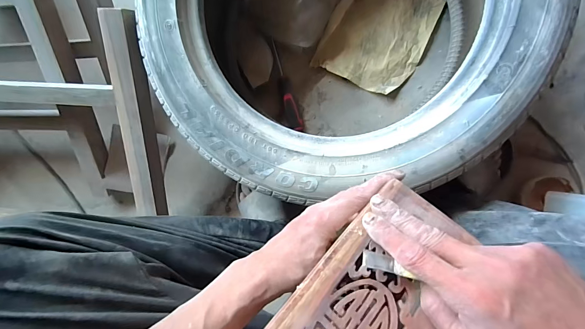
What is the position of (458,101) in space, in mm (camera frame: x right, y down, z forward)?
(216, -81, 399)

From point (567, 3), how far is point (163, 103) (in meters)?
0.541

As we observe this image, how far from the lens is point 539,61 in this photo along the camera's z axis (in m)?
0.375

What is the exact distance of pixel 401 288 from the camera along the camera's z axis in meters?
0.237

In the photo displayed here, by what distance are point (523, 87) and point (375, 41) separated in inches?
11.47

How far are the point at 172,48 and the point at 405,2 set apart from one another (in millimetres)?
439

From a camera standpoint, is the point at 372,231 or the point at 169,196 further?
the point at 169,196

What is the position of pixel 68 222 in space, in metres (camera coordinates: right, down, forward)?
(-0.226, 0.058, 0.310)

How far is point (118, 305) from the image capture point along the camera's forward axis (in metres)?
0.281

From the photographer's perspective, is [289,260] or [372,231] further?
[289,260]

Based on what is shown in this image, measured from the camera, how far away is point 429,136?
39.7cm

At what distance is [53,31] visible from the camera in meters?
0.528

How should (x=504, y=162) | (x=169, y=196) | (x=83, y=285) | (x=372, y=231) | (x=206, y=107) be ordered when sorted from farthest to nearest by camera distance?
1. (x=169, y=196)
2. (x=504, y=162)
3. (x=206, y=107)
4. (x=83, y=285)
5. (x=372, y=231)

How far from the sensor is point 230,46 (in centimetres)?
60.5

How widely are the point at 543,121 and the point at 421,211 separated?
47.7cm

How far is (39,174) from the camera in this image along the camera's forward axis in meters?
0.719

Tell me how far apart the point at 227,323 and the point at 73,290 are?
136mm

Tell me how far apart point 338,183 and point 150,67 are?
0.325 meters

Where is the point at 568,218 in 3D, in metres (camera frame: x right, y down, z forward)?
(0.347, 0.067, 0.386)

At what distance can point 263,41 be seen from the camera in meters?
0.615

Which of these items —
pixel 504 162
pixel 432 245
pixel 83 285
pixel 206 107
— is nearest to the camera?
pixel 432 245

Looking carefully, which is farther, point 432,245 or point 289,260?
point 289,260

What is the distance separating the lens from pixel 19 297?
24.7 centimetres
